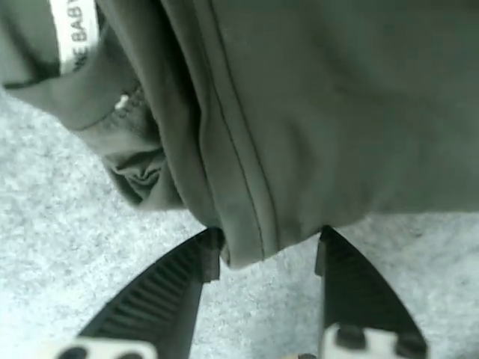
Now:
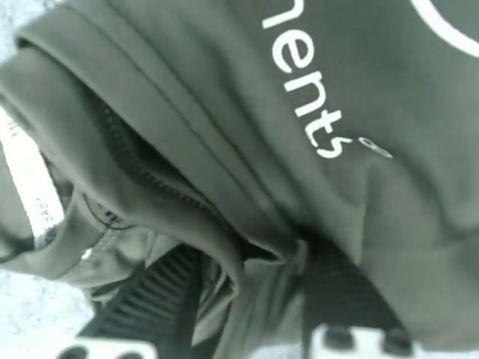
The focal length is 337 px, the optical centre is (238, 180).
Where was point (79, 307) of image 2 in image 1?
[96, 193]
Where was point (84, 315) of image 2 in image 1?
[101, 203]
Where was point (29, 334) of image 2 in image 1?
[35, 225]
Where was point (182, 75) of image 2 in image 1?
out of view
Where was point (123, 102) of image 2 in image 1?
out of view
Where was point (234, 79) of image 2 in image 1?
out of view
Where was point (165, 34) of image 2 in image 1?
out of view
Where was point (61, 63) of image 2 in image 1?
out of view
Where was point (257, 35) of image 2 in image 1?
out of view
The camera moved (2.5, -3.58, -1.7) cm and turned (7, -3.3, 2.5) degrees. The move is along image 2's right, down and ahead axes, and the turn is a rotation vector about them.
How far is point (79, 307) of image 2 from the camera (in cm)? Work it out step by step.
Match in image 1: (96, 193)
Lens distortion: small
With the camera's turn undone = (96, 193) rotated by (-7, 3.3, -2.5) degrees = (118, 240)
Disparity in y = 240 - 307 = -67 px
Pixels from centre = 240 - 180 = 60 px
Depth = (focal length * move down - pixels from centre * move ahead) / disparity = (337 * (-3.58) - 60 * (-1.7)) / (-67) = (-1206.46 - (-102)) / (-67) = -1104.46 / (-67) = 16.5 cm
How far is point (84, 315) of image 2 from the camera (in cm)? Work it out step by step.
Match in image 1: (101, 203)
Lens distortion: small
With the camera's turn undone = (101, 203) rotated by (-7, 3.3, -2.5) degrees = (123, 250)
Disparity in y = 250 - 315 = -65 px
Pixels from centre = 250 - 180 = 70 px
Depth = (focal length * move down - pixels from centre * move ahead) / disparity = (337 * (-3.58) - 70 * (-1.7)) / (-65) = (-1206.46 - (-119)) / (-65) = -1087.46 / (-65) = 16.7 cm
